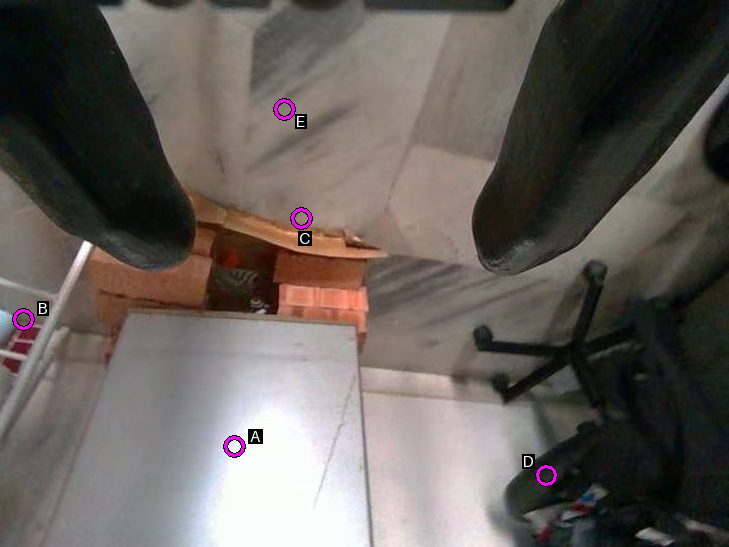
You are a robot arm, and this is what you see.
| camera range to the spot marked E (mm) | 845 |
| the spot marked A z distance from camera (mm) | 772 |
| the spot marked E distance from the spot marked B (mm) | 864 |
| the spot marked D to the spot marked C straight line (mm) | 767 |
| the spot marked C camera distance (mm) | 1016 |
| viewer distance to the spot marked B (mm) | 1142 |
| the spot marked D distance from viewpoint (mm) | 994 |
